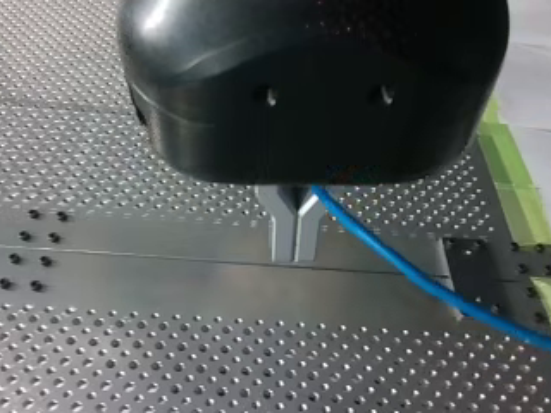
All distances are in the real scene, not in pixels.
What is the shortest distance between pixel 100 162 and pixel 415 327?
0.401m

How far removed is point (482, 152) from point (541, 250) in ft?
0.533

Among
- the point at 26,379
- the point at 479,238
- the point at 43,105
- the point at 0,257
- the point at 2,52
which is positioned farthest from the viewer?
the point at 2,52

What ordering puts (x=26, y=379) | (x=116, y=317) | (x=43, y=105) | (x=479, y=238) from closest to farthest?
(x=26, y=379) < (x=116, y=317) < (x=479, y=238) < (x=43, y=105)

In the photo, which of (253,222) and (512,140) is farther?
(512,140)

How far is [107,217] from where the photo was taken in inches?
22.29

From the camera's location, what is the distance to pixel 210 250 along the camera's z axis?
0.551 metres

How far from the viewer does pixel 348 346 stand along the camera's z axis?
1.608 ft

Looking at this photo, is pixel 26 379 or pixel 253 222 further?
pixel 253 222

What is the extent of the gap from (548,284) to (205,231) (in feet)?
1.200

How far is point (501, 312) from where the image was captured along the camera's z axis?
0.527m

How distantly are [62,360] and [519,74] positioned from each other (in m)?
0.768

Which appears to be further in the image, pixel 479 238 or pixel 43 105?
pixel 43 105

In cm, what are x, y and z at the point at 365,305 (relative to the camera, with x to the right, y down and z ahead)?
(9.0, 9.9, 52.3)

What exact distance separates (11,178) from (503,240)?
22.15 inches

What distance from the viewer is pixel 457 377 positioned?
1.576ft

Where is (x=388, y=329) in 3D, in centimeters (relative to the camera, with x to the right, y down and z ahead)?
(10.9, 11.9, 50.7)

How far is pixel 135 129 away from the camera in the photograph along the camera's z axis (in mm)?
668

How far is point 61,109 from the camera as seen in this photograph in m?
0.681

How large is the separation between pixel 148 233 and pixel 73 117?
222 mm

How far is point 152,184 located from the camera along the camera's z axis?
0.606 metres

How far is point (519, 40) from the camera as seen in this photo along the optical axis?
36.05 inches

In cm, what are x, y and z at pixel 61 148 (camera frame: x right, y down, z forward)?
(-26.1, -7.0, 63.1)
